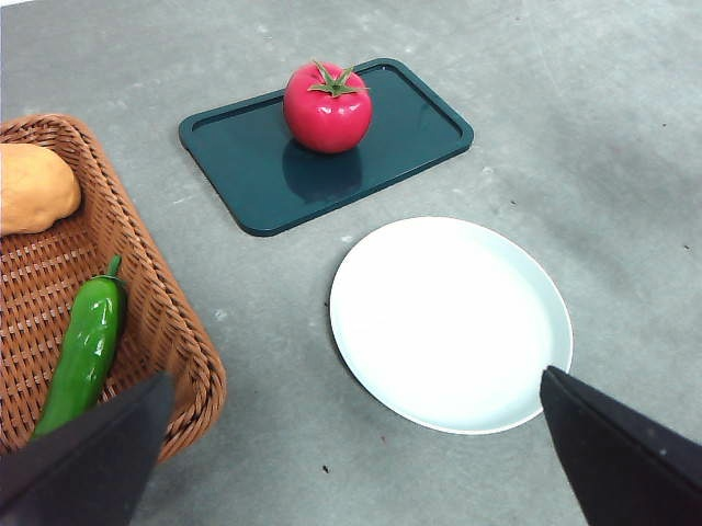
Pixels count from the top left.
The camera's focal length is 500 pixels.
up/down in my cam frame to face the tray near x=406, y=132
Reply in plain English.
In this camera frame, the fingers aim at the tray near x=406, y=132 once they move up.
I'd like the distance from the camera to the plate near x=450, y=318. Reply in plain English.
Seen from the camera, the plate near x=450, y=318 lies at a depth of 39.2 cm.
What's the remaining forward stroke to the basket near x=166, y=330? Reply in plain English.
For the fingertips to be even with the basket near x=166, y=330, the arm must advance 16.8 cm.
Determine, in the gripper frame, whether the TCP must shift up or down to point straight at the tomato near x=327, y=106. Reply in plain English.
In the gripper frame, pointing straight at the tomato near x=327, y=106 requires the gripper to move up.
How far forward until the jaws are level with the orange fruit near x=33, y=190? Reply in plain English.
The gripper's remaining advance to be level with the orange fruit near x=33, y=190 is 24.0 cm.
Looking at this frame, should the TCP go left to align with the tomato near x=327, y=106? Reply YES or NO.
YES
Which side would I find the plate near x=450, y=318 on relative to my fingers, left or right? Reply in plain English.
To center on the plate near x=450, y=318, the arm must translate right.
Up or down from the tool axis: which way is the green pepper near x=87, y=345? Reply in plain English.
To aim directly at the green pepper near x=87, y=345, the end effector must shift, in its own frame, down.
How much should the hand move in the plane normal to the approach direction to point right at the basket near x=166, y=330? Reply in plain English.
In the gripper's own frame, pointing the fingers straight at the basket near x=166, y=330 calls for a shift of 11.9 cm left and 7.5 cm down.
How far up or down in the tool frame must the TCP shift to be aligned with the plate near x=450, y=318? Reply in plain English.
In gripper coordinates, the vertical correction needed to align with the plate near x=450, y=318 is 10.7 cm down.
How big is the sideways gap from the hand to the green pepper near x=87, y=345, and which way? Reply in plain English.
The left-right offset of the green pepper near x=87, y=345 with respect to the end effector is 16.9 cm left.
